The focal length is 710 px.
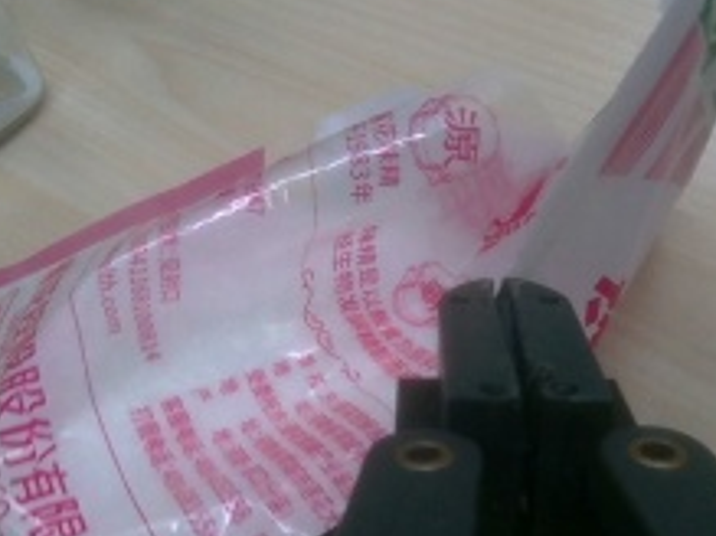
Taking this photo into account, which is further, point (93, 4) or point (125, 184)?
point (93, 4)

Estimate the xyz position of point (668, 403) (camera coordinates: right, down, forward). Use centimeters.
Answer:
(7.3, 3.2, 16.0)

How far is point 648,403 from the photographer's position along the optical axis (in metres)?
0.16

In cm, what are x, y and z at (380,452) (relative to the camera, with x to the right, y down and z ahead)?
(0.2, 1.8, 7.0)

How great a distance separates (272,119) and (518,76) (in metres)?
0.08

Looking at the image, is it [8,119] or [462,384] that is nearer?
[462,384]

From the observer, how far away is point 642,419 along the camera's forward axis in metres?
0.16

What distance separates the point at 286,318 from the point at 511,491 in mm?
55

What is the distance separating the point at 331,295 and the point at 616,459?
0.205 feet

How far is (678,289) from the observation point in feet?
0.58

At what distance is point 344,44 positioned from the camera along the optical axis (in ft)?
0.84

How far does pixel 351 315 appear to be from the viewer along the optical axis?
11.8 cm

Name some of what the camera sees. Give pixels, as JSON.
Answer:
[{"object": "bag", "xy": [259, 354]}]

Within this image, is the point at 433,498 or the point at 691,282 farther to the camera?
the point at 691,282

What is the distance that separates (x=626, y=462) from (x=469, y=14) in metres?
0.22

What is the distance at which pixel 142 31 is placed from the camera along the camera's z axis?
277 mm

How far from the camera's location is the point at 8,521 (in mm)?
102

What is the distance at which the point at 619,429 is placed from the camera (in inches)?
2.79
